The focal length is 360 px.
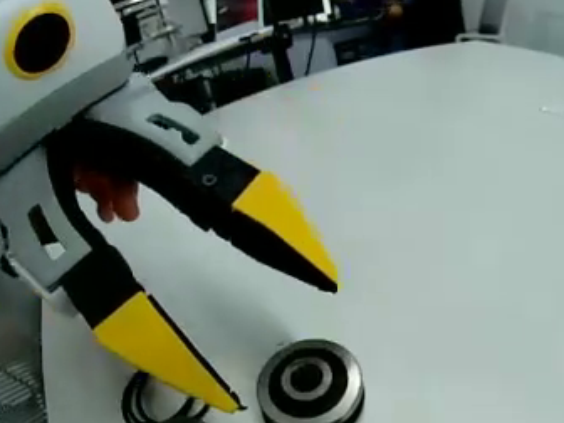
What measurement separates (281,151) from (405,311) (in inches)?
9.46

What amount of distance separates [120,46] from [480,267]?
0.21 m

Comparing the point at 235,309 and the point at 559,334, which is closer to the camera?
the point at 559,334

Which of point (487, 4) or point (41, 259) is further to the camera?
point (487, 4)

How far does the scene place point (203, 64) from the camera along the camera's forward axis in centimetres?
63.2

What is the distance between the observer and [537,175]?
237mm

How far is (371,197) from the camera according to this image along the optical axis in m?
0.26

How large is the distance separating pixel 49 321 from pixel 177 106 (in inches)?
7.97

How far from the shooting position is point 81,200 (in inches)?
16.74

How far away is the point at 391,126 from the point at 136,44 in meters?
3.54

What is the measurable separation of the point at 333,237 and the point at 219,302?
0.274 ft

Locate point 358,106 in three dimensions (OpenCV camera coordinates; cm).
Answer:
(9.8, -14.2, 45.3)

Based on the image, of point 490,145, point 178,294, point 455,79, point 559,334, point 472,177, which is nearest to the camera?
point 559,334

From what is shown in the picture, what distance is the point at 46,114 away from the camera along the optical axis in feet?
0.37

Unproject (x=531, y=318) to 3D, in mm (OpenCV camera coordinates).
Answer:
(123, 49, 138)

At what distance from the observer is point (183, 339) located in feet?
0.34

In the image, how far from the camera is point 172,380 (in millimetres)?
94

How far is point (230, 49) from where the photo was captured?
0.61 m

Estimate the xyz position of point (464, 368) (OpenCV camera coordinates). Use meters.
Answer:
(0.079, 0.067, 0.129)

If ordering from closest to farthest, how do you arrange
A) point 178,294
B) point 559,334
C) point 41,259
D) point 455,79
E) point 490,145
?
1. point 41,259
2. point 559,334
3. point 178,294
4. point 490,145
5. point 455,79

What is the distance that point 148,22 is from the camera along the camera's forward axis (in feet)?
12.95

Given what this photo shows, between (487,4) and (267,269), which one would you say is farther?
(487,4)

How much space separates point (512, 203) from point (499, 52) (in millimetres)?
757
